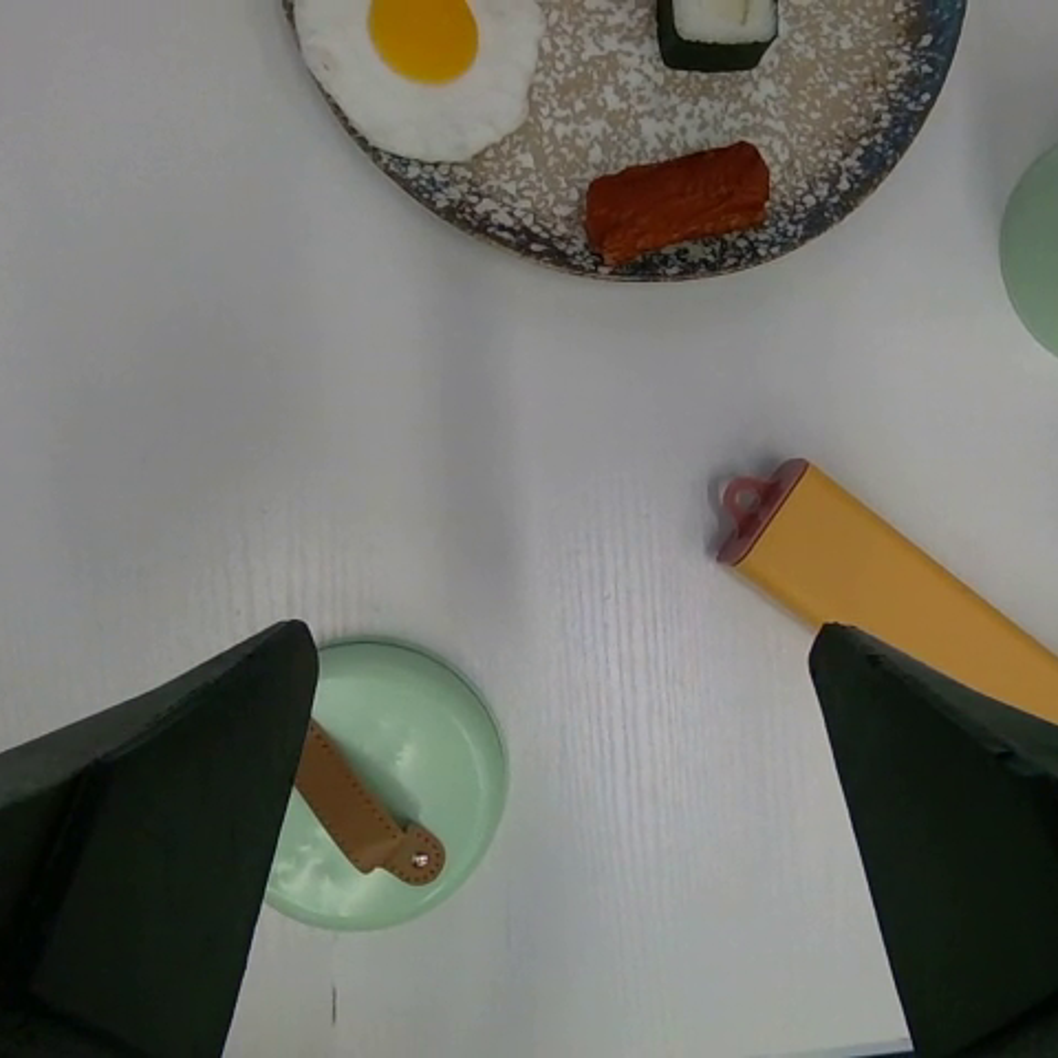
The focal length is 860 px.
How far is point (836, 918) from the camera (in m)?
0.36
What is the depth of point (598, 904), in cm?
34.6
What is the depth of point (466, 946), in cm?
33.9
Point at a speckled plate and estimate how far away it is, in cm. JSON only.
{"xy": [834, 104], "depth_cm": 34.4}
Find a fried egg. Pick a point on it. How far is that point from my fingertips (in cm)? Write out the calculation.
Where the fingertips would meet: at (569, 648), depth ≈ 14.9 cm
Fried egg: at (428, 76), depth ≈ 31.0 cm
Forward = object depth − fingertip depth = 31.0 − 14.9 = 16.1 cm
Right of the fingertips ≈ -5.3 cm
Down from the fingertips ≈ -18.7 cm
Distance = √(forward² + right² + down²) = √(16.1² + (-5.3)² + (-18.7)²) = 25.2 cm
